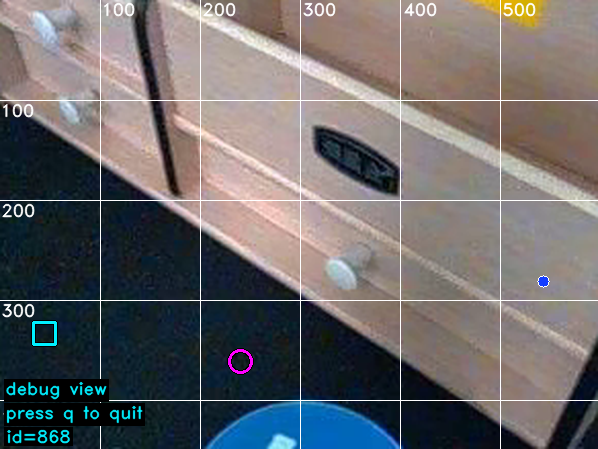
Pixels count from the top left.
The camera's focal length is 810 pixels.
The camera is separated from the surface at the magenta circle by 26.7 centimetres.
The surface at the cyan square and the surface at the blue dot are 16.8 centimetres apart.
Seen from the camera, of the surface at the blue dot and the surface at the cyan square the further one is the surface at the cyan square.
